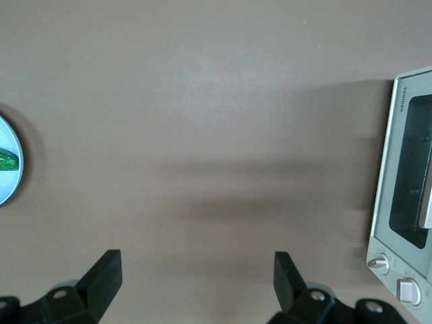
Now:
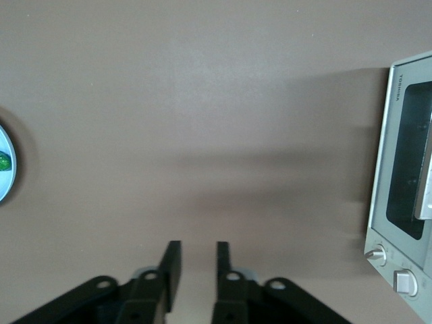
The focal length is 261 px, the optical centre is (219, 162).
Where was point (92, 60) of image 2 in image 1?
[103, 64]
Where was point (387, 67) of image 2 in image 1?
[392, 79]
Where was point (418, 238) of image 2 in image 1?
[422, 247]
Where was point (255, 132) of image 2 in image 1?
[261, 139]
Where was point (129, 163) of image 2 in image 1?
[136, 166]
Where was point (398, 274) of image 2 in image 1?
[401, 283]
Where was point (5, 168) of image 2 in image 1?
[12, 168]
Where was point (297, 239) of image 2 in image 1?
[299, 247]
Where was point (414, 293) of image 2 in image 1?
[417, 302]
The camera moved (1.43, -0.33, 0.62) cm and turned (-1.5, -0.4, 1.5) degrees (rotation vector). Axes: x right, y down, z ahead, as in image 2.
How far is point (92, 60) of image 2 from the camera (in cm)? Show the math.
Match in image 1: (103, 64)
Lens distortion: small
With the camera's turn undone = (103, 64) rotated by (1.5, 0.4, -1.5) degrees = (101, 60)
Shift in x = 101 - 92 = 9 px, too small to triangulate
Depth ≈ 48.4 cm
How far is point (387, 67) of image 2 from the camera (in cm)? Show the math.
Match in image 1: (392, 79)
Lens distortion: small
With the camera's turn undone = (392, 79) rotated by (1.5, 0.4, -1.5) degrees = (394, 66)
Shift in x = 394 - 387 = 7 px, too small to triangulate
Depth ≈ 46.9 cm
